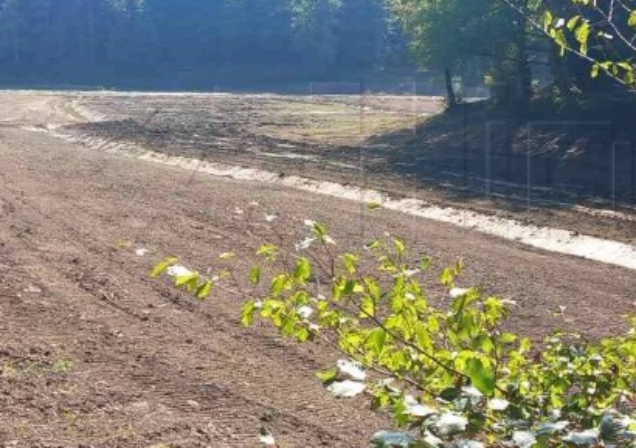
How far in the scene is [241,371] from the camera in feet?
32.2

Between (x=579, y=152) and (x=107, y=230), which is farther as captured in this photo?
(x=579, y=152)

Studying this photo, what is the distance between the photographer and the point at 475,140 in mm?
29373

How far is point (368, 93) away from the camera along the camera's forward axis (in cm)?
5141

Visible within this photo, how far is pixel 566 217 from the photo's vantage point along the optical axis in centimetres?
1813

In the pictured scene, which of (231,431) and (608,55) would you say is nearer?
(608,55)

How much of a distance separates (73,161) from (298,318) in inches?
878

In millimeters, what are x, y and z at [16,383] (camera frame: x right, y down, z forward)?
(-2483, 1312, 9190)

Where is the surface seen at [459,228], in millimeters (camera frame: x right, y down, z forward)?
(2308, 77, 17310)

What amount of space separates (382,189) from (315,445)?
13.3m

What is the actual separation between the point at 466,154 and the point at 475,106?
8.45 m

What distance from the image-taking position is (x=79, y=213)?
17.7 meters

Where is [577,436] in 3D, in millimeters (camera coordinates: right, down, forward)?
(444, 363, 1822)

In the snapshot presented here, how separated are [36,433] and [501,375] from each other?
590cm

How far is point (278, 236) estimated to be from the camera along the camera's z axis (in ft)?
53.3

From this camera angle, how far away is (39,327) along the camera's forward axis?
11.0 m

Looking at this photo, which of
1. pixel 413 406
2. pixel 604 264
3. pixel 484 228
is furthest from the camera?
pixel 484 228

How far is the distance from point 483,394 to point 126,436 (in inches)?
250

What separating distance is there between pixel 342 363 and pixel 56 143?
28157 millimetres

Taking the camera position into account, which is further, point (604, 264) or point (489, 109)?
point (489, 109)

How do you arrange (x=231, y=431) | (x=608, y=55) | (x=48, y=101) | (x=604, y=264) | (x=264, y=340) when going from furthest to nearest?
(x=48, y=101)
(x=604, y=264)
(x=264, y=340)
(x=231, y=431)
(x=608, y=55)

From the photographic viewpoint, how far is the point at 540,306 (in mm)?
12097

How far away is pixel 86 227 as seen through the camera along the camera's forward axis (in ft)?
54.2
